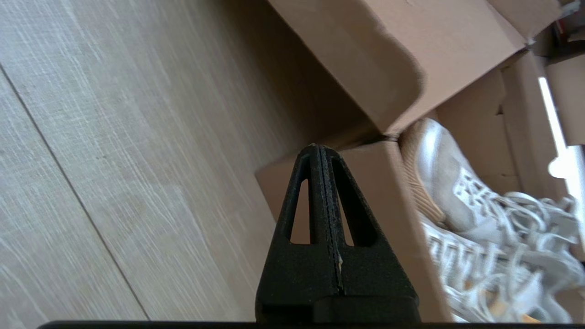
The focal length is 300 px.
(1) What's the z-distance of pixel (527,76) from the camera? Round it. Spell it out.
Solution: Thirty-one centimetres.
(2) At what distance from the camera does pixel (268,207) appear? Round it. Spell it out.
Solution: Twenty-five centimetres.
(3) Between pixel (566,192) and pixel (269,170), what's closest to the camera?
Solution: Pixel (269,170).
